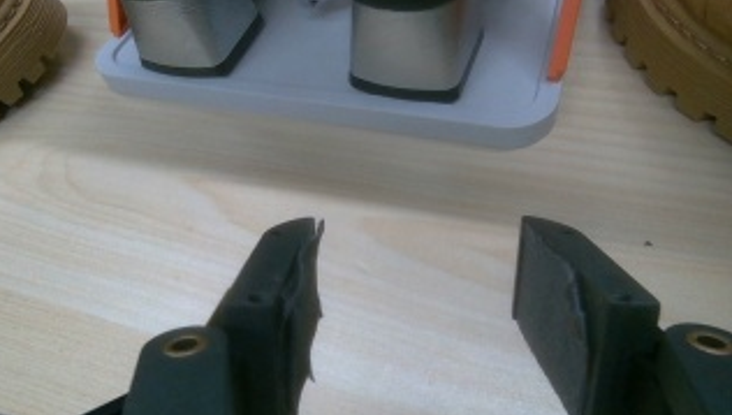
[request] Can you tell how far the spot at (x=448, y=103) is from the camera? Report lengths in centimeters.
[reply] Approximately 21.0 centimeters.
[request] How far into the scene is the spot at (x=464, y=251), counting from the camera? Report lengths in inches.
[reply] It's about 7.1 inches away.
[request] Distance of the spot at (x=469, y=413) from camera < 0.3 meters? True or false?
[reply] true
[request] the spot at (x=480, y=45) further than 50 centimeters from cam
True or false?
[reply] false
